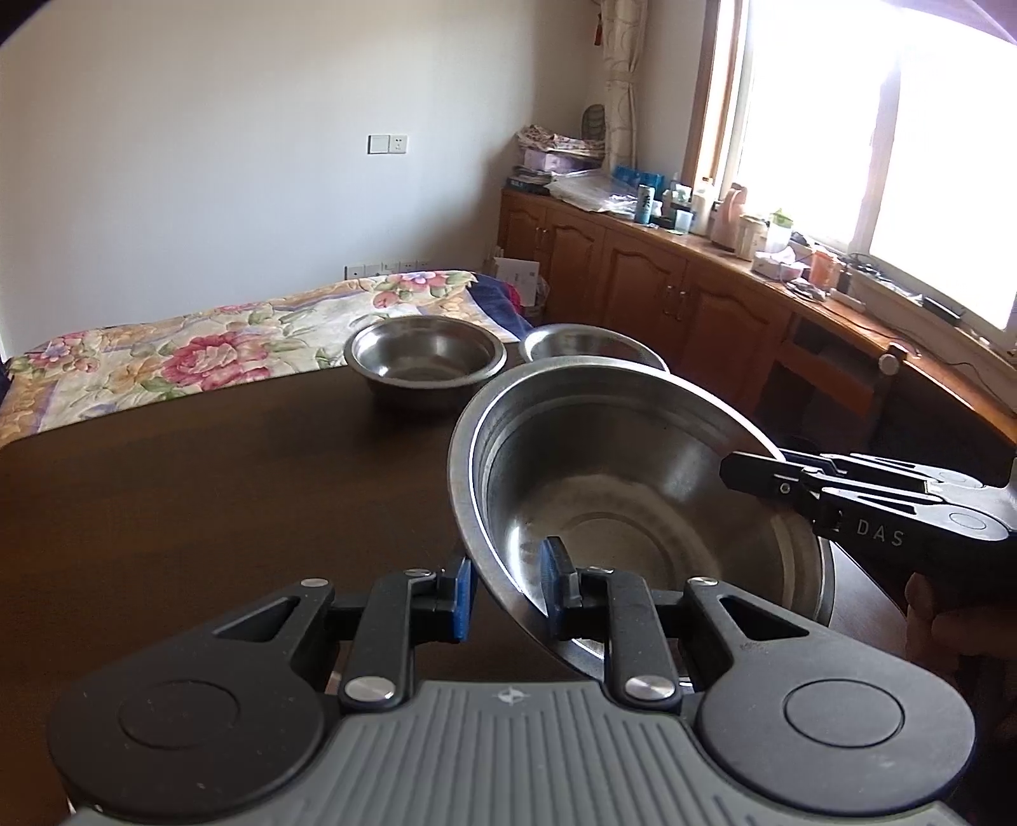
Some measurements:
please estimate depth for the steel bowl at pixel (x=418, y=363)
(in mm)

409 millimetres

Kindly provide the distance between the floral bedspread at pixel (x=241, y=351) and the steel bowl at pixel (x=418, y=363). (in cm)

76.6 centimetres

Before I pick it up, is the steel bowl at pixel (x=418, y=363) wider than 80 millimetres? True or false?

true

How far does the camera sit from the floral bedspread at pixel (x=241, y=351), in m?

0.938 metres

